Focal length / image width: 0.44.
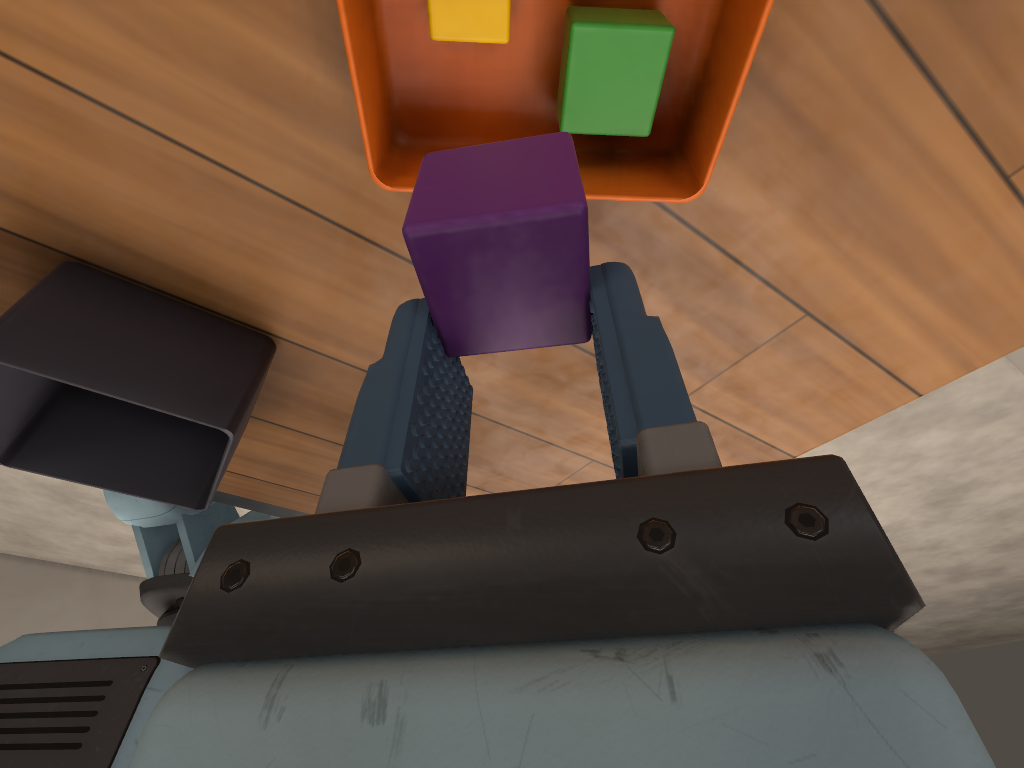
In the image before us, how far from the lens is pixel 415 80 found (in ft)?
0.763

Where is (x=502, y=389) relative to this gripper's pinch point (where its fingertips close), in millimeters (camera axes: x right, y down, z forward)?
(-11, 18, 282)

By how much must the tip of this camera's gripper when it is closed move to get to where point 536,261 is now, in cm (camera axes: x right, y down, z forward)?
(0.2, -1.3, -3.1)

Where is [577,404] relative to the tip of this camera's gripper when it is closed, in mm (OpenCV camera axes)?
(56, 32, 297)

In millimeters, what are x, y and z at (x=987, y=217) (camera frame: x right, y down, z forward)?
(290, -102, 288)

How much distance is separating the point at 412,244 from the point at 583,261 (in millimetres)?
36

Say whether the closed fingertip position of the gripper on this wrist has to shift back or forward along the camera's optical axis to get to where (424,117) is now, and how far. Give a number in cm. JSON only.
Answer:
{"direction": "forward", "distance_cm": 11.4}

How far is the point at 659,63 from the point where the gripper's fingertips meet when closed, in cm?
15.3

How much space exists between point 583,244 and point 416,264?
1.40 inches

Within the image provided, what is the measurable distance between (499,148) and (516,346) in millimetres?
48

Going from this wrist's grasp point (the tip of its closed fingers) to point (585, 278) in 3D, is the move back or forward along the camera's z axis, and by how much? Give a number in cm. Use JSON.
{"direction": "back", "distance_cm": 2.7}

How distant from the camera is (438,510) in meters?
0.070

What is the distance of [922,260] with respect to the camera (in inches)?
12.26

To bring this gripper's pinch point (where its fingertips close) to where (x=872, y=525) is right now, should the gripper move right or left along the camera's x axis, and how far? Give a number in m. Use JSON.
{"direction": "right", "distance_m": 0.039}

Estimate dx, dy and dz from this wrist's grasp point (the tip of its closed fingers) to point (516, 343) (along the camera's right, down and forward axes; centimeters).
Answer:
(-0.2, 0.3, -1.3)

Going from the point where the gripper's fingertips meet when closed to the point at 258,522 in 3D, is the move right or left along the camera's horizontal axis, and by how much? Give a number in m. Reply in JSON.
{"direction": "left", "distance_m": 0.044}

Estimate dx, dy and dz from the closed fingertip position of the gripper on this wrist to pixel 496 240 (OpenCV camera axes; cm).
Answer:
(-0.6, -1.6, -3.4)

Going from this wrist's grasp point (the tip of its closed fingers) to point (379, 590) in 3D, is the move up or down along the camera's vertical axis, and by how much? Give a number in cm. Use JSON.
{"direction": "down", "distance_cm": 4.1}

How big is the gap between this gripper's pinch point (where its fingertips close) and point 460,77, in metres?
0.172

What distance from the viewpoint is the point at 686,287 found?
0.329 metres
